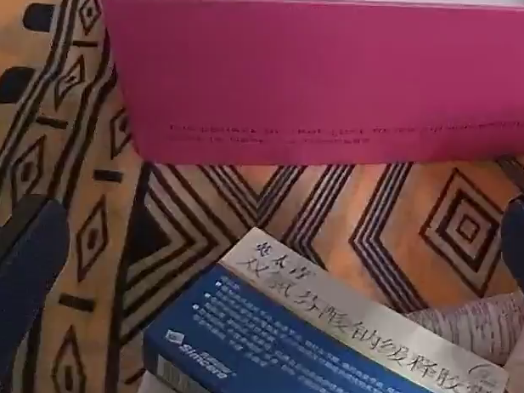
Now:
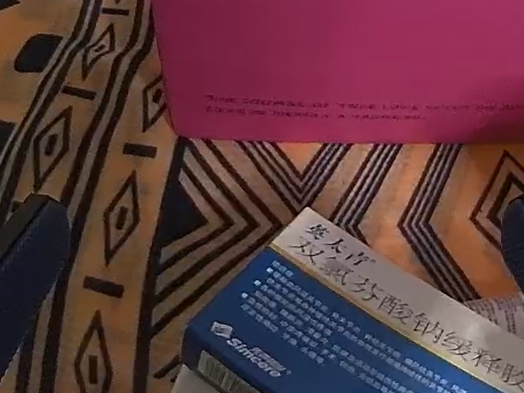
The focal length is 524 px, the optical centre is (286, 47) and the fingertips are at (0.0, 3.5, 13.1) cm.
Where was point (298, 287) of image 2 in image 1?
[244, 299]
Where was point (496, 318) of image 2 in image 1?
[439, 327]
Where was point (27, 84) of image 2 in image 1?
[4, 115]
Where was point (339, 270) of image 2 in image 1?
[282, 283]
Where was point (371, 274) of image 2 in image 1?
[313, 287]
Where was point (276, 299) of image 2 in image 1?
[224, 309]
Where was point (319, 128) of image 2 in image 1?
[275, 152]
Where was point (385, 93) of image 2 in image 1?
[336, 118]
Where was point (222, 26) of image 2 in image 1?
[177, 64]
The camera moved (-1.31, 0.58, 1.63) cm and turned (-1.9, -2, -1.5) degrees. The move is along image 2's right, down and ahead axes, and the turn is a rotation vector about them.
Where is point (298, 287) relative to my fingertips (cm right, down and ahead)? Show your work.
In image 1: (244, 299)
Lens distortion: too large to triangulate
Estimated depth ≈ 13.9 cm
Right of the camera ≈ 0.4 cm
Down from the camera ≈ 6.9 cm
From the fingertips = (right, down, depth) - fingertips = (0.4, 6.9, 13.9) - (0.0, 3.5, 13.1) = (0.4, 3.4, 0.8) cm
Between the fingers? no
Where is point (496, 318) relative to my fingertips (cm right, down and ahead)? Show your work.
In image 1: (439, 327)
Lens distortion: too large to triangulate
Estimated depth ≈ 16.3 cm
Right of the camera ≈ 7.7 cm
Down from the camera ≈ 9.9 cm
From the fingertips = (right, down, depth) - fingertips = (7.7, 9.9, 16.3) - (0.0, 3.5, 13.1) = (7.7, 6.4, 3.2) cm
Between the fingers? no
